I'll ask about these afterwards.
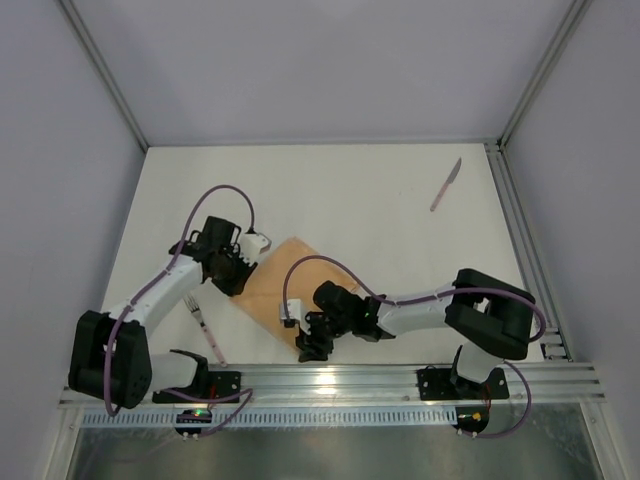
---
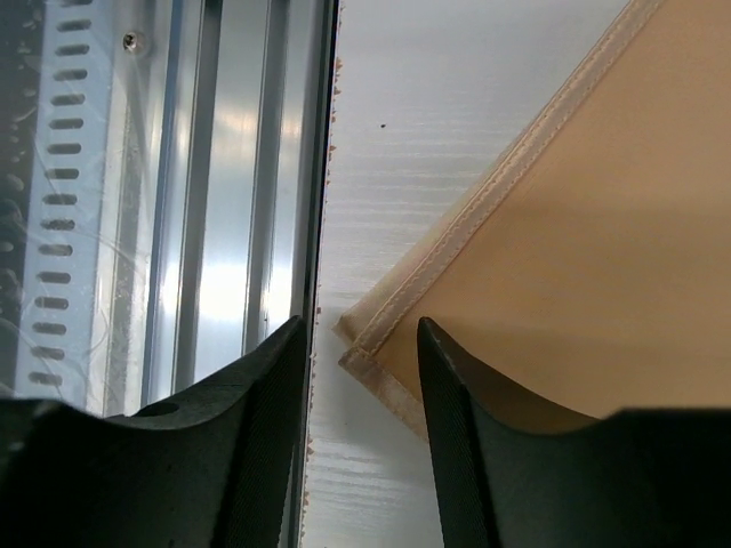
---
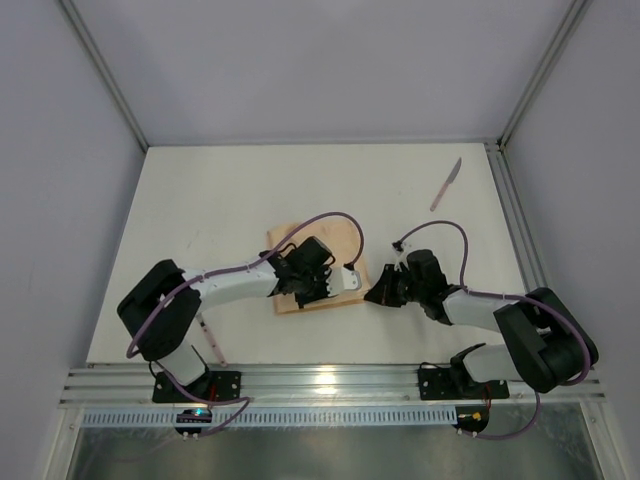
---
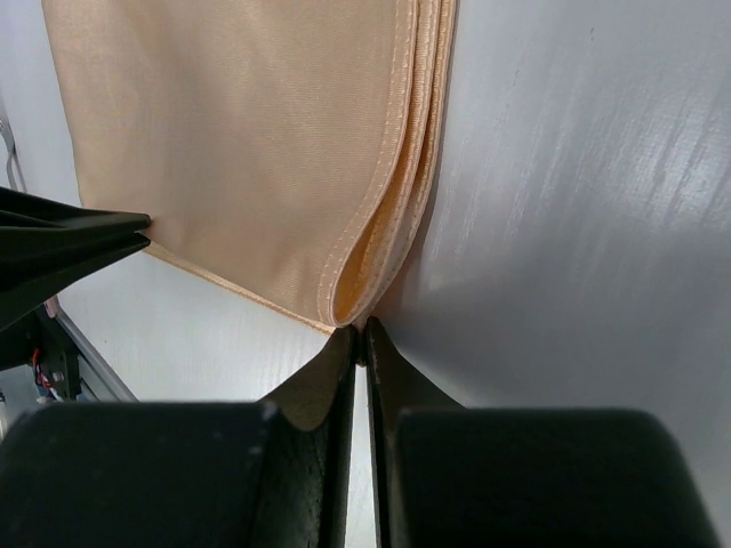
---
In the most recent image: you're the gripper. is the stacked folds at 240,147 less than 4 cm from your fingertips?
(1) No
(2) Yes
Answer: 1
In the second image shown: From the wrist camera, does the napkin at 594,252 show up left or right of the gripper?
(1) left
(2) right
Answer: 2
